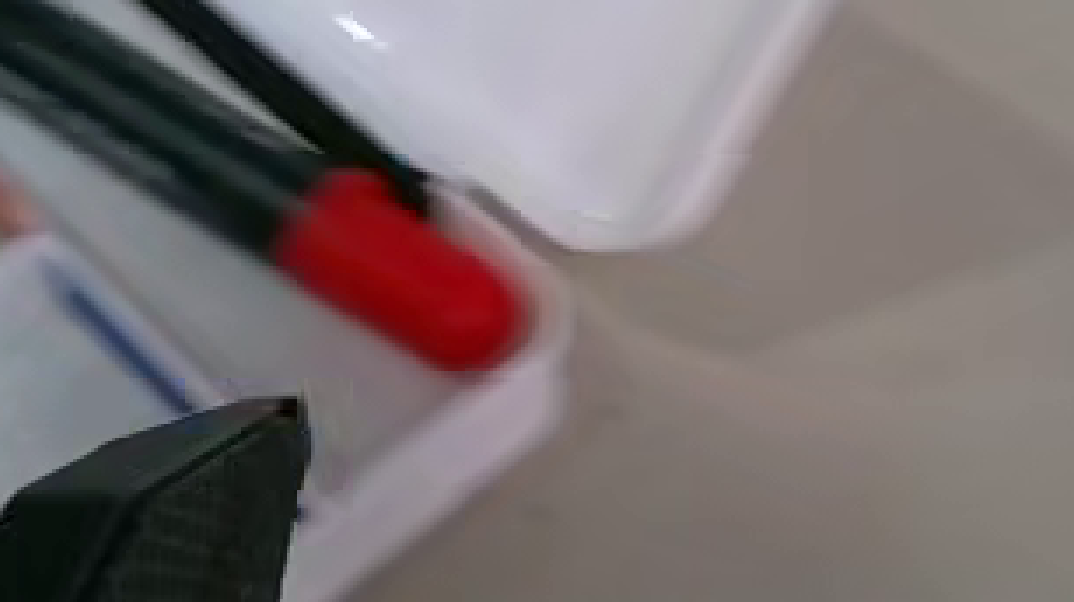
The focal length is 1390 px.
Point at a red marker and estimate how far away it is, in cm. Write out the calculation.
Position in the image: (320, 218)
Opposite edges: (159, 196), (217, 100)
Apparent size = √((217 - 159)² + (196 - 100)²) = 112 px
Actual size ≈ 1.6 cm
Distance = focal length · actual size / apparent size = 1390 · 1.6 / 112 = 19.9 cm
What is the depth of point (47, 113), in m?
0.203
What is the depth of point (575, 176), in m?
0.193
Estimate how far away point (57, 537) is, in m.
0.071
